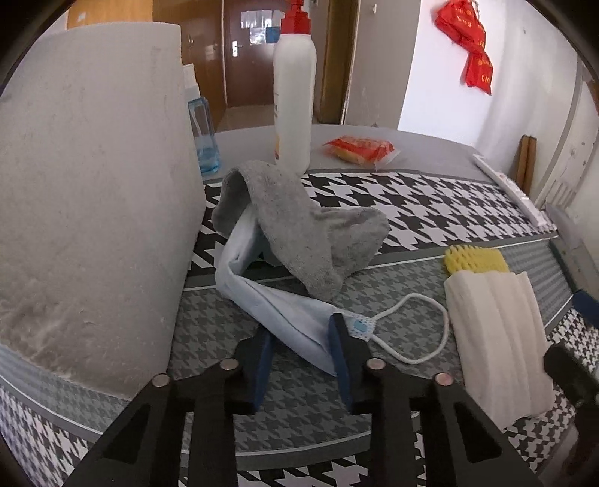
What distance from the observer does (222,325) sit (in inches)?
5.05

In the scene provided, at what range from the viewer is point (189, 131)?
132mm

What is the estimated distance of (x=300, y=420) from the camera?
0.097 m

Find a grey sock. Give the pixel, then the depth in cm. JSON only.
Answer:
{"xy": [307, 232], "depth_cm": 12.8}

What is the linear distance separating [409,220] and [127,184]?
212mm

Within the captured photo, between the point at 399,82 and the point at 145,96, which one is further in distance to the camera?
the point at 399,82

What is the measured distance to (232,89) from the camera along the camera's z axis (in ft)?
8.590

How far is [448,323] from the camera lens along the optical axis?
13.2 cm

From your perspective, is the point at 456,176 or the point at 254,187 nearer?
the point at 254,187

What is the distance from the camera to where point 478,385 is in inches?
3.64

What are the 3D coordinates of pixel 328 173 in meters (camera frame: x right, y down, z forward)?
(0.029, -0.095, 0.236)

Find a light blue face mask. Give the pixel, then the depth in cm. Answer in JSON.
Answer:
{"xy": [285, 318], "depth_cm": 9.7}

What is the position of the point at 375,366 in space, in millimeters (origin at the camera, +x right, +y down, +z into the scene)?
(26, 38, 73)

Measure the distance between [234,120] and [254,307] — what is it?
9.996ft

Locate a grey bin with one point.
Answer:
(86, 195)

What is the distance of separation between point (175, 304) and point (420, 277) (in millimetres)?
170

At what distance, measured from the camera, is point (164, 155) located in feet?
0.339

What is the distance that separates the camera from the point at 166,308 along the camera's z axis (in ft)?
0.372

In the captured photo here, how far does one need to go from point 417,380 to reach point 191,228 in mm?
165
